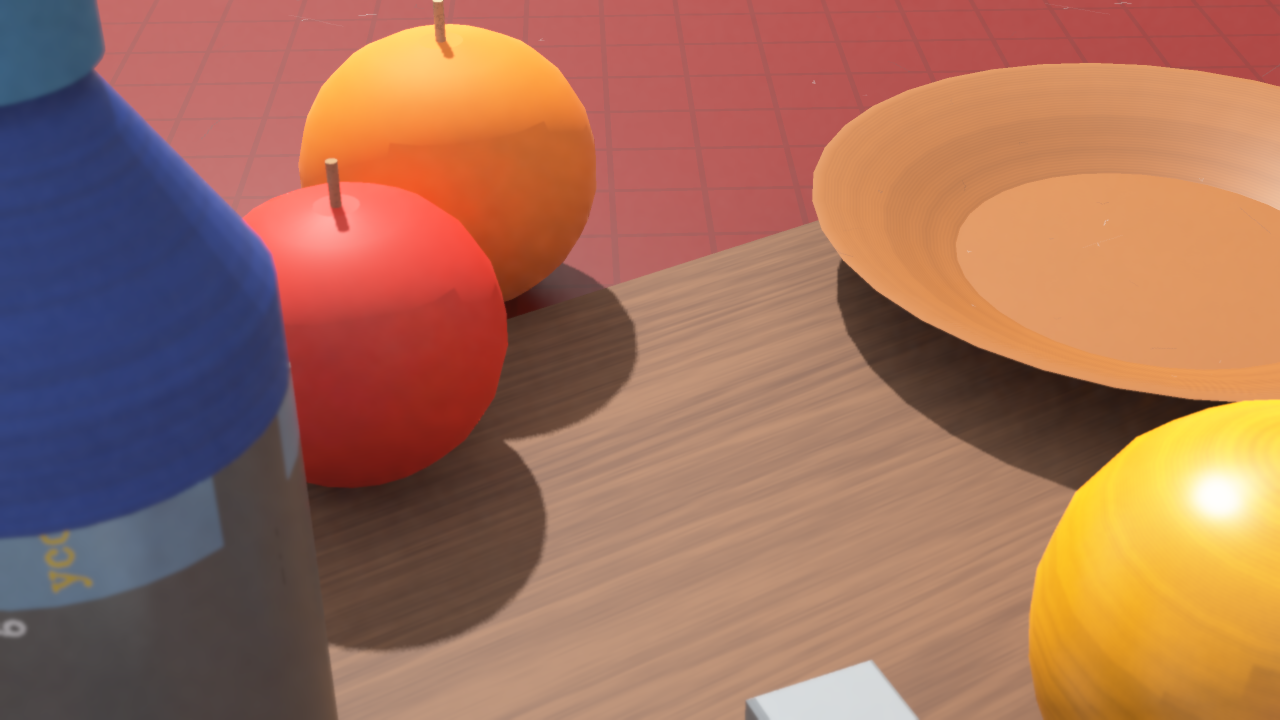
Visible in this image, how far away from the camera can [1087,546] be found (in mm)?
264

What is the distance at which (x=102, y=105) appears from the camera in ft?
0.69

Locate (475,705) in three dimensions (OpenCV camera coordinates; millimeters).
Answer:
(-31, 65, 315)

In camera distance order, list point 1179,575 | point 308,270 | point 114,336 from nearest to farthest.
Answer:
1. point 114,336
2. point 1179,575
3. point 308,270

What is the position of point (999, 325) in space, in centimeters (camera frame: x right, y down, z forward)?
(8.8, -0.8, 41.1)

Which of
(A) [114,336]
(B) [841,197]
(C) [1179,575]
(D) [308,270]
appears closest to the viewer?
(A) [114,336]

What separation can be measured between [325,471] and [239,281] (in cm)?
13.1

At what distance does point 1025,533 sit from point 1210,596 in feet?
0.38

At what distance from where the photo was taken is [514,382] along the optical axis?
1.331 ft

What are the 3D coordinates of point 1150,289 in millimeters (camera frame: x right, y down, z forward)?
(131, -18, 434)

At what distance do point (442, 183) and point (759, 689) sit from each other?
0.14 m

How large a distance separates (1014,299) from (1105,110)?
0.335ft

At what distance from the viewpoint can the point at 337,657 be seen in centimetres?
32.6

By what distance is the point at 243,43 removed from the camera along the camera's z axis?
0.58 meters

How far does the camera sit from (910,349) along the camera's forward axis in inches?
16.45

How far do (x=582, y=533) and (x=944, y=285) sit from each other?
126mm

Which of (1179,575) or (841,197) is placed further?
(841,197)

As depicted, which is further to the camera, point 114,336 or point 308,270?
point 308,270

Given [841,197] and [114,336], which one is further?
[841,197]

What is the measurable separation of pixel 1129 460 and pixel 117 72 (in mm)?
400

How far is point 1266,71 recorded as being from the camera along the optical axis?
561 millimetres

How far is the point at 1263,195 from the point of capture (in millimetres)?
475

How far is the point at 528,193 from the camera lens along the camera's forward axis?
1.302 feet
